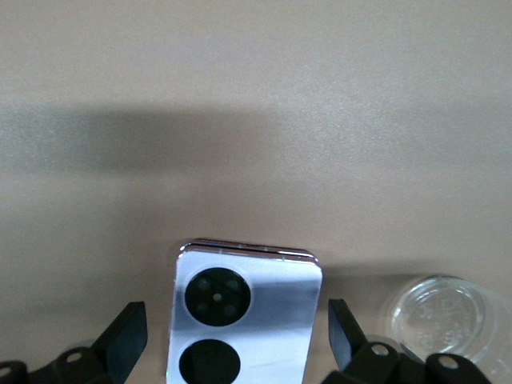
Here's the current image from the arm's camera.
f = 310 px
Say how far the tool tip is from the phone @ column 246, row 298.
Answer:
7 millimetres
